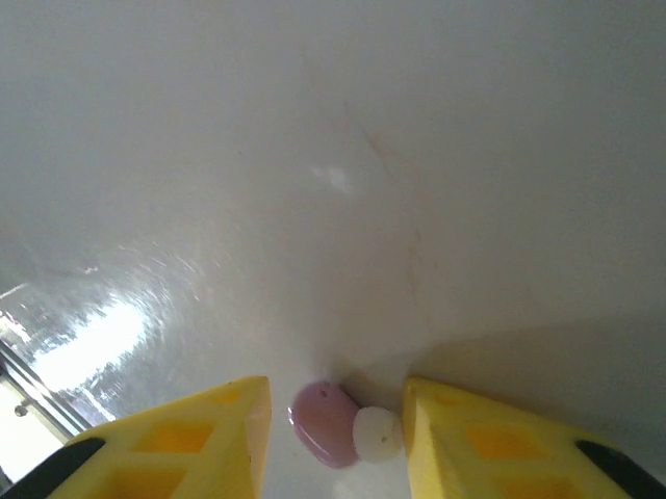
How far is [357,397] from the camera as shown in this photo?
0.102m

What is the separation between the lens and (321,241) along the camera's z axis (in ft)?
0.275

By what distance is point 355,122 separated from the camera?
6.8 centimetres

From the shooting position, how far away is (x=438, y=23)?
5.5cm

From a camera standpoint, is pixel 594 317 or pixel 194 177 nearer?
pixel 594 317

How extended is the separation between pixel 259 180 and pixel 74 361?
0.608 feet

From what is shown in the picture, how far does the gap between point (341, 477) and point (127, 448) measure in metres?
0.081

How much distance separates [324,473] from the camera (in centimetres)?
12.8

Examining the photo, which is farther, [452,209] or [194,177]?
[194,177]

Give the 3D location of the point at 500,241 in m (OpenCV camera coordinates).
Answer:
(0.027, -0.001, 0.064)

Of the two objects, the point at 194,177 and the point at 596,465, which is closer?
the point at 596,465

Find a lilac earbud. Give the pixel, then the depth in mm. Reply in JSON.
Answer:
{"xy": [325, 421], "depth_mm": 93}

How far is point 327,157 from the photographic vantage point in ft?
0.242

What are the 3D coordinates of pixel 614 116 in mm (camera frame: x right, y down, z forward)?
(35, -16, 50)

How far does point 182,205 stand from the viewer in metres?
0.102

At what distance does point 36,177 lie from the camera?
5.35 inches

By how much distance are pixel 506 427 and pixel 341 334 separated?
0.038m

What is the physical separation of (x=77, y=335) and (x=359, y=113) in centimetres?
18.2
